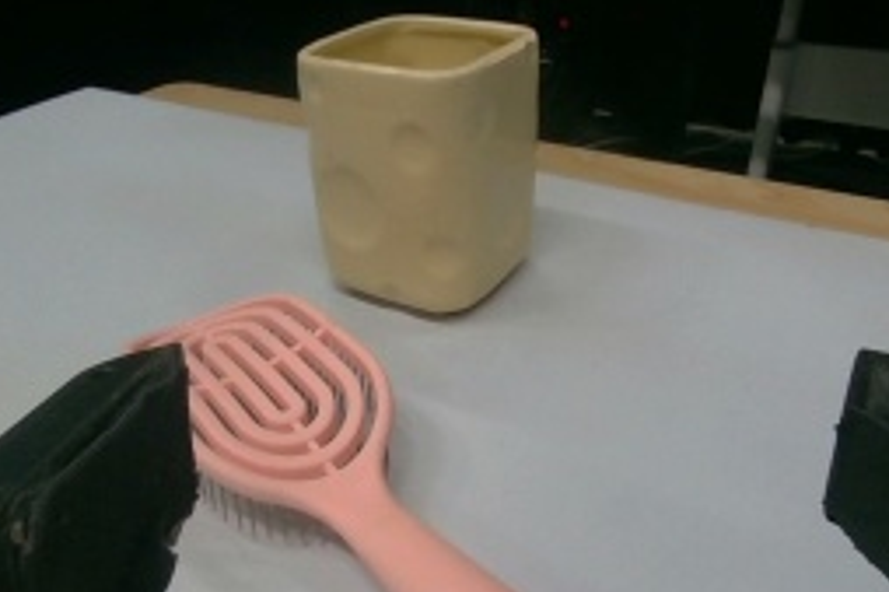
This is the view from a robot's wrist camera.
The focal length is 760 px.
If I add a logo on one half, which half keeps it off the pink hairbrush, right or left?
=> Right
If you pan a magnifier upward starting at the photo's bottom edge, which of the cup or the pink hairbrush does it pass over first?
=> The pink hairbrush
